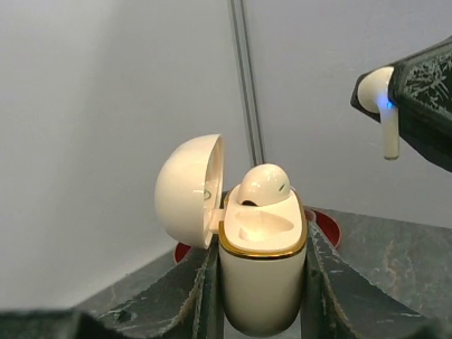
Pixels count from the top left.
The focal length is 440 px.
Query: From the tips of the fingers, how far forward along the approach axis is the cream-white earbud at pixel (373, 88), in centimetres? Return JSON.
Result: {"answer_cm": 4.2}
Query: What about the lid, within 9 centimetres of the jaw tips? Return JSON.
Result: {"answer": true}
Query: How far away from the fingertips is the cream charging case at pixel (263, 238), in centimetres? Return JSON.
Result: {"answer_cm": 3.0}
Query: Is the cream-white earbud at pixel (373, 88) further left than the gripper is? Return JSON.
Result: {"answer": false}
